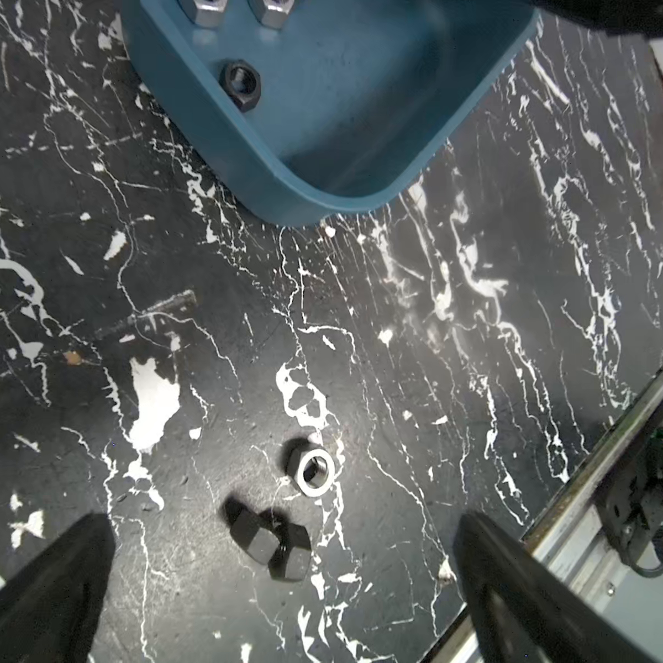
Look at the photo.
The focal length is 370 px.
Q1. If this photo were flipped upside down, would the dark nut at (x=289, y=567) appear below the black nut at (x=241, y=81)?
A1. No

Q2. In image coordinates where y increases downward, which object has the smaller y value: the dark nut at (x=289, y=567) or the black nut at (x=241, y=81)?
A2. The black nut

